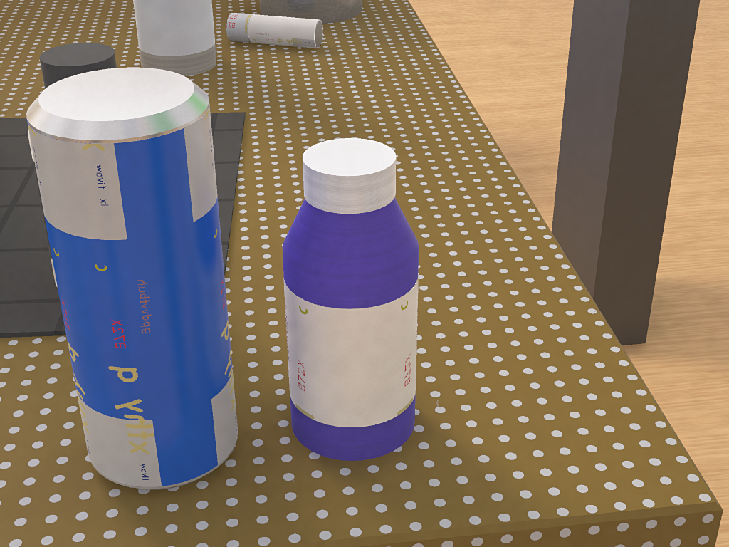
Q1. How far away does the point at (149, 335) sit from the point where this was shot? Measure in m. No need to be exact.
A1. around 0.31 m

Q2. For this image, determine the depth of the can at (139, 270). Measure in m. No need to be exact.
A2. around 0.30 m

Q3. Identify the one closer to the camera: the bottle at (351, 304) or the point at (43, 70).
A3. the bottle at (351, 304)

Q4. What's the camera's distance to the battery at (275, 30)? Measure in m. No need to be exact.
A4. around 0.76 m

Q5. Not the pixel distance, the real one: how far is the battery at (275, 30) from the can at (139, 270)? Measure in m. No need to be exact.
A5. around 0.49 m

Q6. Camera-to-point at (70, 154) range? Measure in m. No need to be exact.
A6. around 0.28 m

Q7. What distance is there between the bottle at (351, 304) and the point at (70, 154)? Measure in m. No need to be exact.
A7. around 0.10 m

Q8. Find out if the point at (453, 365) is farther than 0.7 m from the camera
(yes/no)
A8. no

